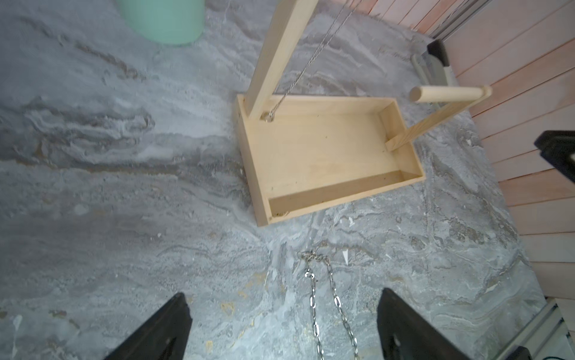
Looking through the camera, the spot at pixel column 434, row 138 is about 454mm away.
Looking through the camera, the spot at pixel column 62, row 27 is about 221mm away.
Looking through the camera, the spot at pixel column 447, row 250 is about 374mm away.
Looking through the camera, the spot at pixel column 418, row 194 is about 381mm away.
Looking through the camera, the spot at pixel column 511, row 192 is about 529mm away.
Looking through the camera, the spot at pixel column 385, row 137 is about 382mm away.
